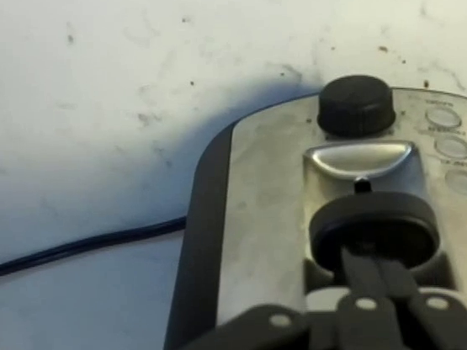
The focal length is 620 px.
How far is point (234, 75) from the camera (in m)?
0.269
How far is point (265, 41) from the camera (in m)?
0.259
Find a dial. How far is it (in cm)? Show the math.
Position in the image: (356, 106)
Endpoints: (319, 106), (393, 106)
Span in pixels = 393 − 319 = 74 px
Real span ≈ 2.6 cm
Distance = focal length × real span ÷ span in pixels = 620 × 2.6 ÷ 74 = 21.8 cm
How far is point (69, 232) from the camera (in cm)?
33.2
